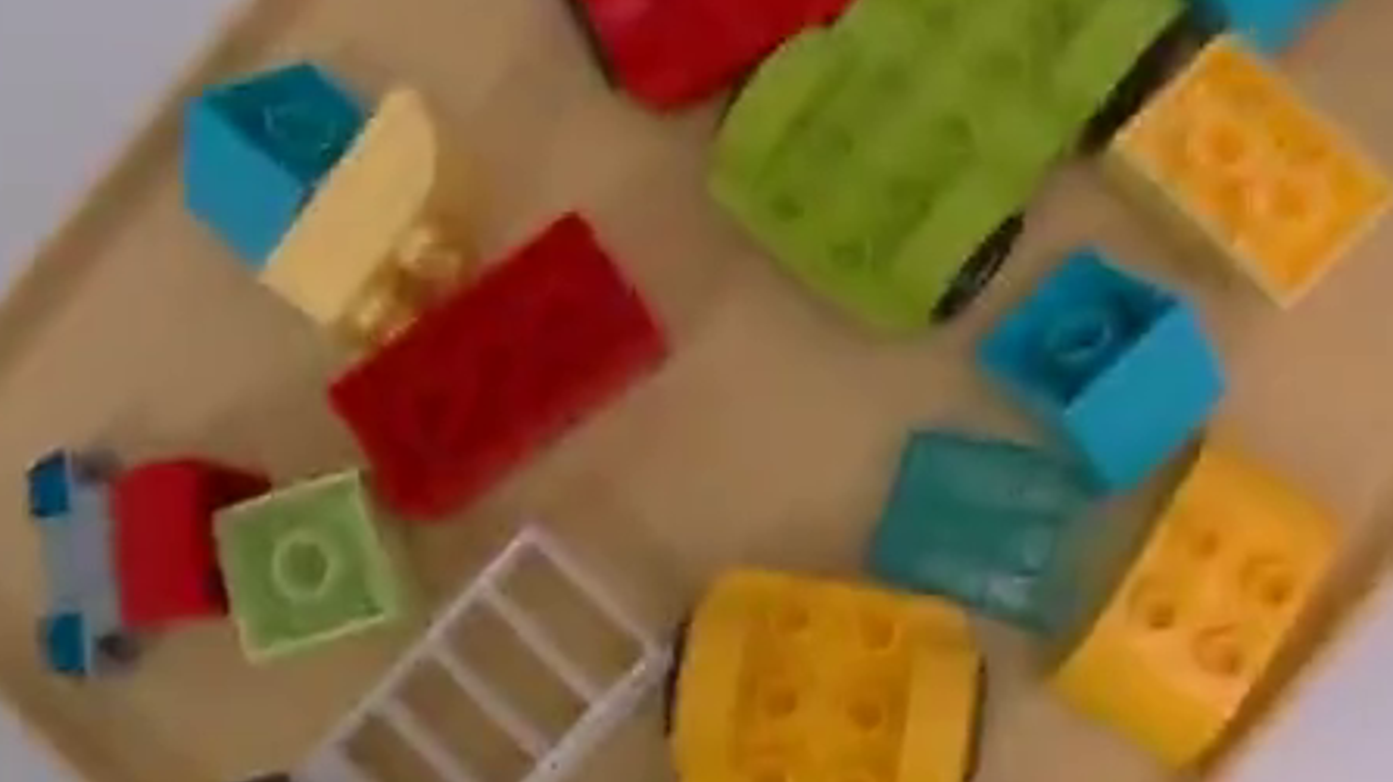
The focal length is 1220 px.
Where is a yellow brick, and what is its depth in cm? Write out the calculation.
Pixel: (1207, 602)
Edge pixels: (1122, 734), (1288, 481)
Span in pixels = sqrt((1288 - 1122)**2 + (734 - 481)**2) = 303 px
Physical span ~ 6.1 cm
Distance from the camera = focal length * physical span / span in pixels = 1220 * 6.1 / 303 = 24.6 cm
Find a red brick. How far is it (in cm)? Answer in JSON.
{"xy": [493, 369], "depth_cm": 25.3}
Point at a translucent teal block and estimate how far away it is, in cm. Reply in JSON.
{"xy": [976, 524], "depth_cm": 25.0}
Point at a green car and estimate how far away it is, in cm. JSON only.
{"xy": [952, 82], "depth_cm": 24.6}
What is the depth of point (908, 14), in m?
0.247
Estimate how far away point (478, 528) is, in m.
0.272
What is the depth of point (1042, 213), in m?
0.266
